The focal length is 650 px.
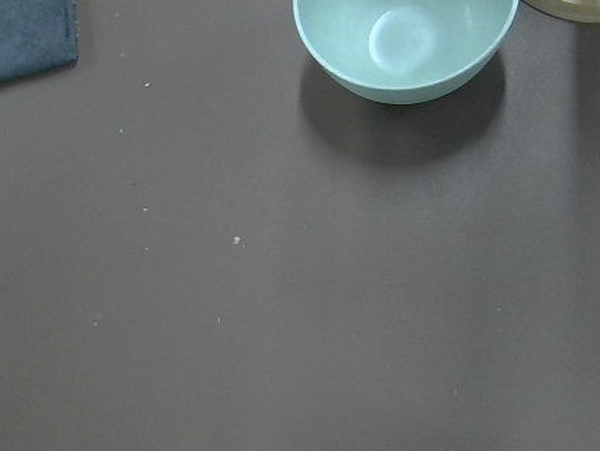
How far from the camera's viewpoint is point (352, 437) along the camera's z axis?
1.224 feet

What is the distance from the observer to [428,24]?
0.43 m

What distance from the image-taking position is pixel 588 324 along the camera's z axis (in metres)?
0.36

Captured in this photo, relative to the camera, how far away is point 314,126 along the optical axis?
43.8cm

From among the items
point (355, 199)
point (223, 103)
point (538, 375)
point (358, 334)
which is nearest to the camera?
point (538, 375)

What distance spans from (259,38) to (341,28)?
6.8cm

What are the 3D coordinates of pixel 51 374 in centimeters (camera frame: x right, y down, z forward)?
(-15.9, 9.6, 42.7)

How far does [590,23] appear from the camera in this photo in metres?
0.41

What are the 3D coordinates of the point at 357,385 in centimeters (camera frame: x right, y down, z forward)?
(3.4, 9.5, 38.1)

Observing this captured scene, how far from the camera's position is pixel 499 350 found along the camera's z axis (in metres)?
0.37

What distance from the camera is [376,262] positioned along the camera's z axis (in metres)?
0.40

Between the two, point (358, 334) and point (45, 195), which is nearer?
point (358, 334)

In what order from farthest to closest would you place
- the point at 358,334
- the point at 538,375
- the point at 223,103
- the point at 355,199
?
the point at 223,103 > the point at 355,199 > the point at 358,334 > the point at 538,375

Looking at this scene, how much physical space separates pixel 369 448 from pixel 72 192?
266 mm

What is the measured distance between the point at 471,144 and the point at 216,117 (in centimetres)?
17.4

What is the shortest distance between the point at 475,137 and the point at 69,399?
306mm

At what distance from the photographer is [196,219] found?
0.44 meters

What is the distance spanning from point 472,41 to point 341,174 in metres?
0.12

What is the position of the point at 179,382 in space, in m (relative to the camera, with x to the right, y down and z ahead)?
(-0.074, 0.097, 0.406)

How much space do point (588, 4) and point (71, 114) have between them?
1.184ft

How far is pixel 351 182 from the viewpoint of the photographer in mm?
420

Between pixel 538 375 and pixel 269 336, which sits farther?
pixel 269 336
